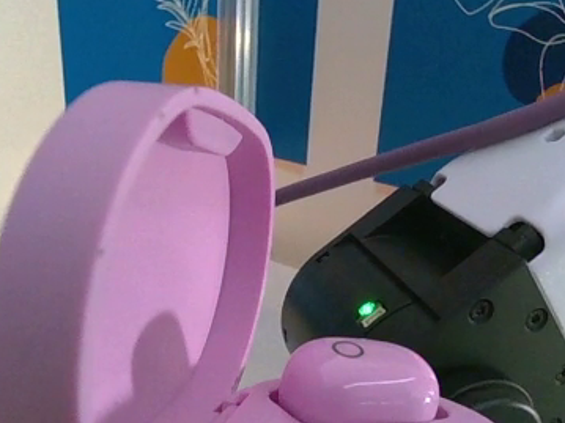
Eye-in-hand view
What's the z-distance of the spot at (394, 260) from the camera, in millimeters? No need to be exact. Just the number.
169
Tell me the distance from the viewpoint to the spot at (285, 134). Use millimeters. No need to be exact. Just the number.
920
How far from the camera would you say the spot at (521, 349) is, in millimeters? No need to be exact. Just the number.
144
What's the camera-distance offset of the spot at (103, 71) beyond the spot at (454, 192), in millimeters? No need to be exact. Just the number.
585
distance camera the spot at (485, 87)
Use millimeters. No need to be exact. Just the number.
730
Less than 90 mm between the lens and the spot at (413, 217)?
No.
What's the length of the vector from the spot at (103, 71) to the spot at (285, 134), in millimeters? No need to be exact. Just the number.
269
